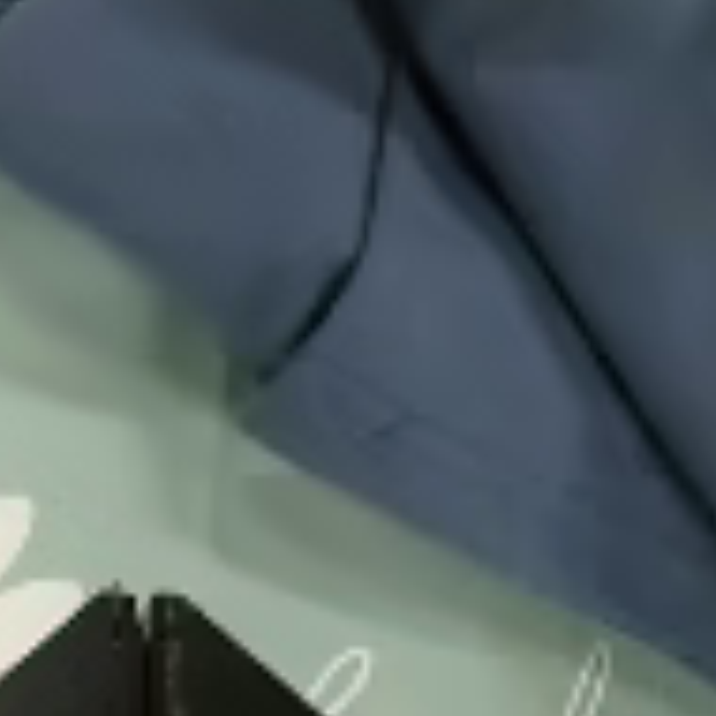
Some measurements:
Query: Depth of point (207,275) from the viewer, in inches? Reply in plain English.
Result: The range from the camera to point (207,275) is 13.6 in.
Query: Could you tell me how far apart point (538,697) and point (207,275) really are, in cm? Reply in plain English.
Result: A straight line from point (538,697) to point (207,275) would be 12.8 cm long.
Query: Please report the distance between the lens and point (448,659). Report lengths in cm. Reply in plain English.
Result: The depth of point (448,659) is 39.0 cm.
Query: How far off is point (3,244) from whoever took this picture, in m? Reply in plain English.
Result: The z-distance from the camera to point (3,244) is 0.335 m.
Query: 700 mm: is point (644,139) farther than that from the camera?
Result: No.
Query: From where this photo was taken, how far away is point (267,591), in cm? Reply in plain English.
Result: The depth of point (267,591) is 36.5 cm.
